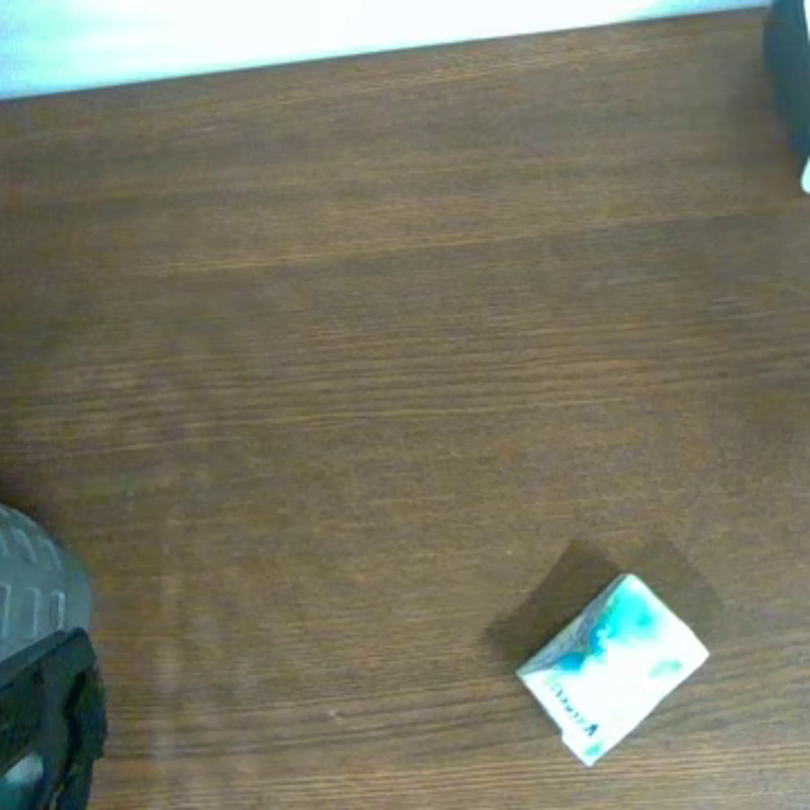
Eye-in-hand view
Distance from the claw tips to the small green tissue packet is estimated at 26.3cm.
